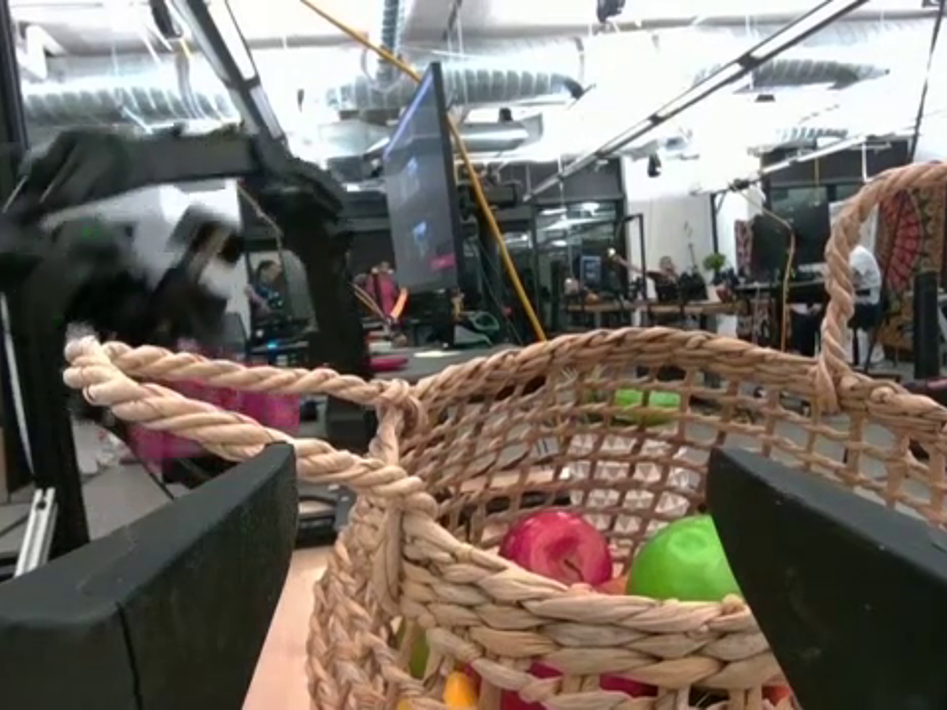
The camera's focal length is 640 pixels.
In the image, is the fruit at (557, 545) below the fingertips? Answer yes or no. Yes.
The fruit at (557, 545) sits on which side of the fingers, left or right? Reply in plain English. For the fruit at (557, 545), it's right.
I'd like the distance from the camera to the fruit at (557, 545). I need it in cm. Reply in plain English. Maybe 41.6 centimeters.
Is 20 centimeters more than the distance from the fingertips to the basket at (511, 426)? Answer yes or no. No
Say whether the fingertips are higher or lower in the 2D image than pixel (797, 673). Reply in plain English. The fingertips are higher in the 2D image.
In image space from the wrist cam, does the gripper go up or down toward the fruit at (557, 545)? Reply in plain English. Needs to go down.
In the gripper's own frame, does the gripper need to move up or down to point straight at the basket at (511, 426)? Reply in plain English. It's down.
